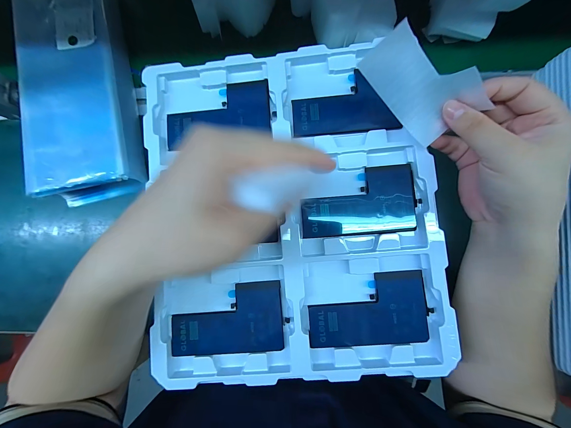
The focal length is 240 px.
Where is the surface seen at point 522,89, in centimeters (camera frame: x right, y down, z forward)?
(17.4, -9.2, 17.7)

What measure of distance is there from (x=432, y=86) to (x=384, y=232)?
0.419ft

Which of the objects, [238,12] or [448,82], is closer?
[448,82]

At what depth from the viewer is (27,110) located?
0.993 feet

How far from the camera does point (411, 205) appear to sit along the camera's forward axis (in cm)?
23.1

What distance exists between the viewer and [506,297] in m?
0.206

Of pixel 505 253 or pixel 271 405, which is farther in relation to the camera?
pixel 271 405

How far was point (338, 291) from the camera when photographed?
0.766ft

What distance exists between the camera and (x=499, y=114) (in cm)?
19.9

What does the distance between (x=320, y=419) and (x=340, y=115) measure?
0.908ft

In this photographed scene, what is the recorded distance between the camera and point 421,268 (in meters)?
0.226

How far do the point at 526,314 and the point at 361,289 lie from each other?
0.135 meters

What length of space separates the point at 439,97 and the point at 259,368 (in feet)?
0.930

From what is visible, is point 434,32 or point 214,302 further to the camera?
point 434,32

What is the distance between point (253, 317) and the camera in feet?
0.759

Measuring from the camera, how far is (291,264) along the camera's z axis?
0.747 ft

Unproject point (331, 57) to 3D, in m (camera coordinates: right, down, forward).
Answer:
(0.047, -0.160, 0.245)

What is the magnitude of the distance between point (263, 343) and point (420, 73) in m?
0.269

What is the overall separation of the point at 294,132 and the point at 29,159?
1.074ft

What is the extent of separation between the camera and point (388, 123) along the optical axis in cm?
23.6

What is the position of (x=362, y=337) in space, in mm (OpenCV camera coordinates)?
(72, 115, 224)
